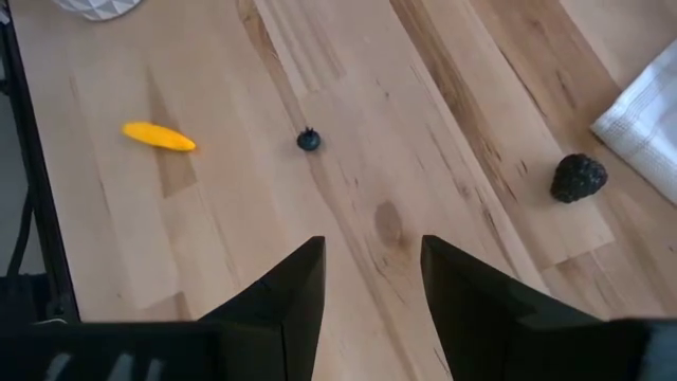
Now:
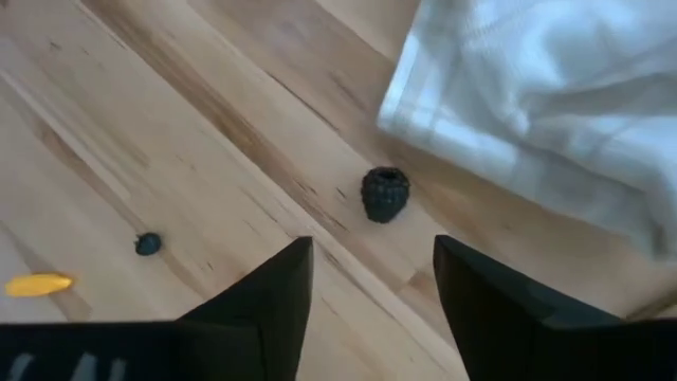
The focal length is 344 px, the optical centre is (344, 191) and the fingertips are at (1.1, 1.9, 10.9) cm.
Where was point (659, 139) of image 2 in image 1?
out of view
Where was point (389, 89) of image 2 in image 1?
[621, 97]
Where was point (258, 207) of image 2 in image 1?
[436, 149]
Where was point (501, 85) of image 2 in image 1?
out of view
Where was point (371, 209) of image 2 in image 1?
[560, 185]
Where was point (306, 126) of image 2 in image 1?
[515, 101]
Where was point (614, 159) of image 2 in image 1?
out of view
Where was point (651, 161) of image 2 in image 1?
out of view
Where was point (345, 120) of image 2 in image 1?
[554, 110]
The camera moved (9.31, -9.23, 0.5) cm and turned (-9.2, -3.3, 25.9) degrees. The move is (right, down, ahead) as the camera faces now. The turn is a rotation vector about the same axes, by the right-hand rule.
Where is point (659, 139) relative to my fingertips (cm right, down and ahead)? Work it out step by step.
Match in image 1: out of view, so can't triangulate
Depth: about 10.6 cm
Right of the camera = (x - centre x) * depth / focal length = (659 - 344) * 10.6 / 344 = 9.7 cm
Down from the camera = (y - centre y) * depth / focal length = (139 - 191) * 10.6 / 344 = -1.6 cm
Offset = (right, down, depth) - fingertips = (9.7, -1.6, 10.6) - (1.1, 1.9, 10.9) = (8.6, -3.5, -0.3) cm
If I closed now, would that point be between the fingertips? no
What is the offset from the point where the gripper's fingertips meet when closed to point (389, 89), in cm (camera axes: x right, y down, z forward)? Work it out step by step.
Match in image 1: (621, 97)
Lens distortion: small
Without the rotation = (621, 97) rotated by (9.2, 3.3, -25.9) degrees = (589, -107)
Disparity in x = 589 - 389 = 200 px
Pixels from centre = 589 - 344 = 245 px
Depth = (focal length * move right - pixels from centre * move ahead) / disparity = (344 * 9.31 - 245 * 0.5) / 200 = (3202.64 - 122.5) / 200 = 3080.14 / 200 = 15.4 cm
Right of the camera = (x - centre x) * depth / focal length = (389 - 344) * 15.4 / 344 = 2.0 cm
Down from the camera = (y - centre y) * depth / focal length = (89 - 191) * 15.4 / 344 = -4.6 cm
Offset = (right, down, depth) - fingertips = (2.0, -4.6, 15.4) - (1.1, 1.9, 10.9) = (0.9, -6.5, 4.5) cm
If I closed now, would that point be between the fingertips? no
